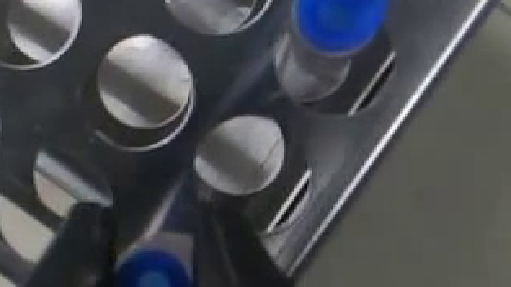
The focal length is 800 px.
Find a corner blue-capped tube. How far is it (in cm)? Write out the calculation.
Position in the image: (342, 7)
Edges: (294, 5), (358, 52)
Apparent size = √((358 - 294)² + (52 - 5)²) = 79 px
True size ≈ 1.1 cm
Distance from the camera = focal length × true size / apparent size = 800 × 1.1 / 79 = 11.1 cm
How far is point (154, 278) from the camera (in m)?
0.108
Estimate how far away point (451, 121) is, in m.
0.230
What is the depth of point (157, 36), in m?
0.149
